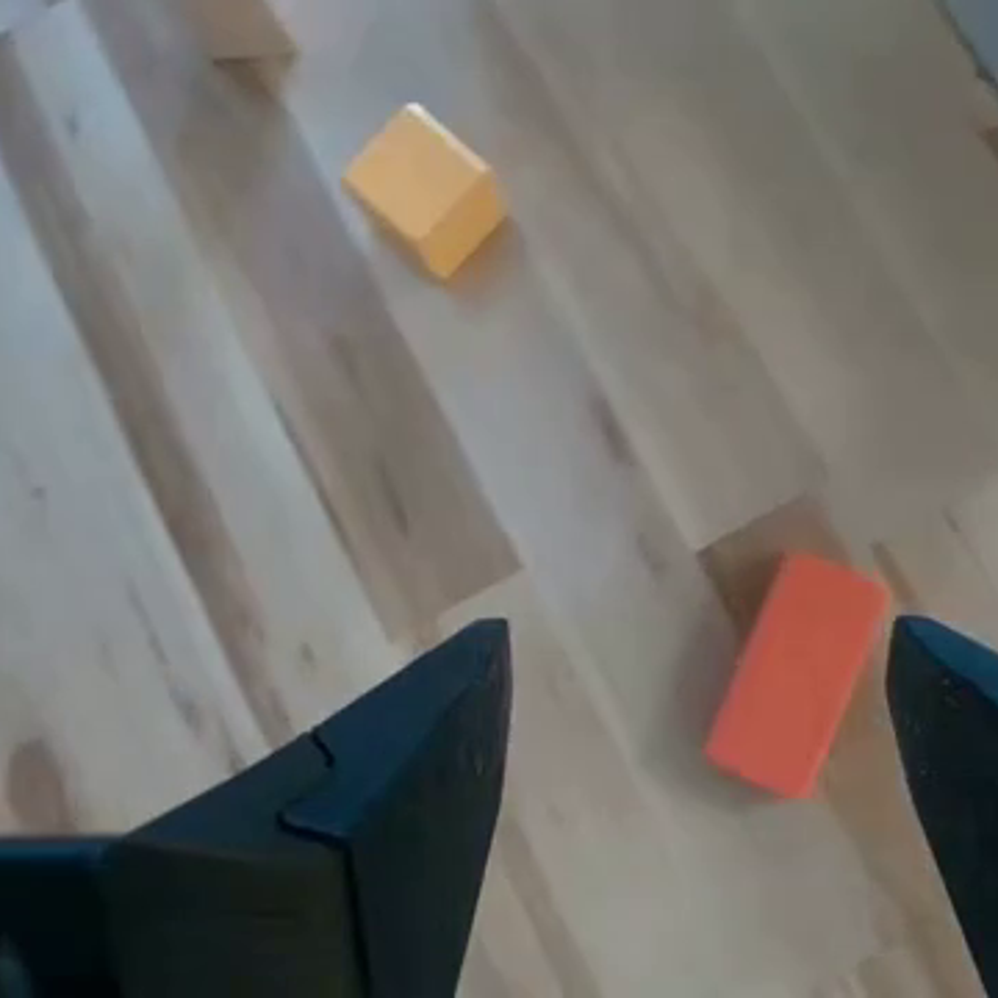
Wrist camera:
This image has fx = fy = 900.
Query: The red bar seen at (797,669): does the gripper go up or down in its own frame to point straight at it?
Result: down
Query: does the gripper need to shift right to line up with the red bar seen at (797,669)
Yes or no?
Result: yes
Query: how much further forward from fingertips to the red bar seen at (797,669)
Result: 11 centimetres
